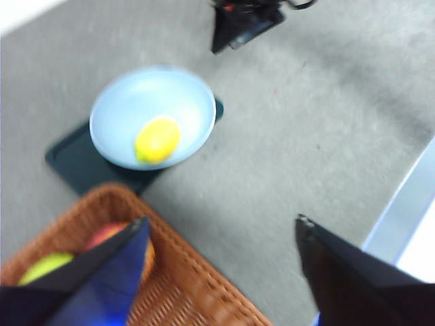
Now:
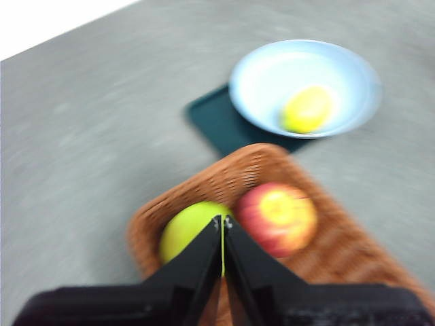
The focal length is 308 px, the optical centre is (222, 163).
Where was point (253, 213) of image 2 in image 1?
hidden
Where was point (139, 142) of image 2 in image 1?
[0, 195]
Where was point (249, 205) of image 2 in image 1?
hidden
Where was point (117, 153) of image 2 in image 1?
out of view
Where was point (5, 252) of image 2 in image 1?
out of view
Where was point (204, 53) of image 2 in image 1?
[64, 90]
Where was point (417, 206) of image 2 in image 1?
[252, 211]
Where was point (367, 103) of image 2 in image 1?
[211, 125]
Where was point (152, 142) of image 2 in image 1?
[14, 193]
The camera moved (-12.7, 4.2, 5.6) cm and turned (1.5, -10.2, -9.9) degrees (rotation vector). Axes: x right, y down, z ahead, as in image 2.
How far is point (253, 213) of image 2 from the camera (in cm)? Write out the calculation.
In image 1: hidden, so can't triangulate
Estimated depth ~ 30.1 cm
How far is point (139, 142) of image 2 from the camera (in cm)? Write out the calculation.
In image 1: (0, 195)
Lens distortion: small
Corrected for the turn = (0, 195) rotated by (-1.5, 10.2, 9.9) degrees = (72, 169)
Disparity in x = 72 - 139 = -67 px
Pixels from centre = 72 - 222 = -150 px
Depth = (focal length * move right - pixels from centre * move ahead) / disparity = (308 * (-12.7) - (-150) * 5.6) / (-67) = (-3911.6 - (-840)) / (-67) = -3071.6 / (-67) = 45.8 cm
